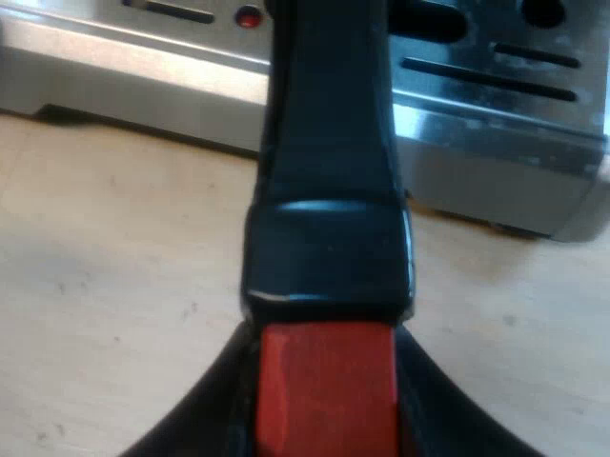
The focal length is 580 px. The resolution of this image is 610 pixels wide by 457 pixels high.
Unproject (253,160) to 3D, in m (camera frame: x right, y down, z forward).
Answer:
(-0.028, -0.036, 0.269)

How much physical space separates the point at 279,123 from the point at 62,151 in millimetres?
197

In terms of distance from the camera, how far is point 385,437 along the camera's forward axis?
0.08m

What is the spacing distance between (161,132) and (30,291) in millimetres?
90

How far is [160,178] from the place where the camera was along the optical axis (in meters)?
0.26

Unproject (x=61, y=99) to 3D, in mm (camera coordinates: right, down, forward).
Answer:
(-104, -57, 242)

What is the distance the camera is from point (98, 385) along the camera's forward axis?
22.8 cm

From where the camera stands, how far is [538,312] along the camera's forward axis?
0.815 feet

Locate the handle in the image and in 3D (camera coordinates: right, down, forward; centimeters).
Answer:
[329, 143], at (0.3, -1.6, 9.8)

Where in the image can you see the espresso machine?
(496, 115)

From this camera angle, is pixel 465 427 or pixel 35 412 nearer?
pixel 465 427

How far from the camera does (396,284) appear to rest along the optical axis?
88mm

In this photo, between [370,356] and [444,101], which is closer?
[370,356]

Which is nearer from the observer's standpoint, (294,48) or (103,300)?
(294,48)

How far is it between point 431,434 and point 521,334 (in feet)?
0.62

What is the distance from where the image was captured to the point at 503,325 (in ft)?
0.81

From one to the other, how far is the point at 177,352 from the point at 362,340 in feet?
0.54

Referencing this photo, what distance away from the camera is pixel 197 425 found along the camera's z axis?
0.240 ft

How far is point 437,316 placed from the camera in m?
0.24
